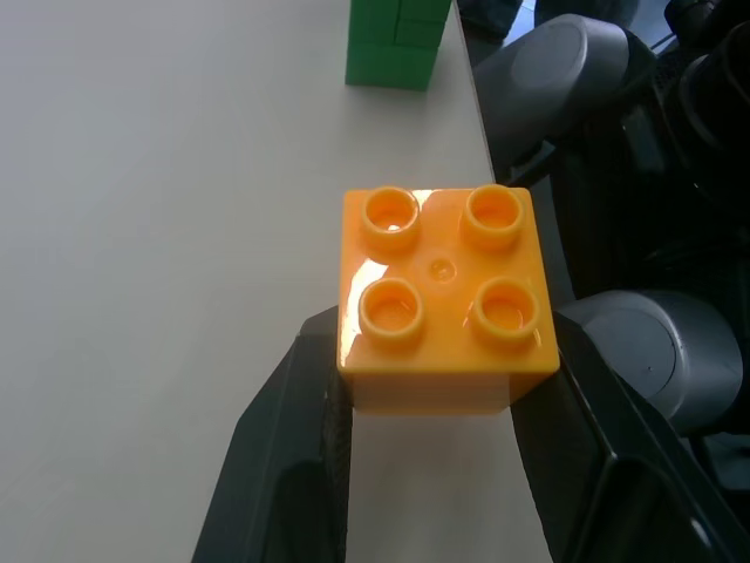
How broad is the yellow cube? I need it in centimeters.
3.4 cm
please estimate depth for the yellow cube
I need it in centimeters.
7.4 cm
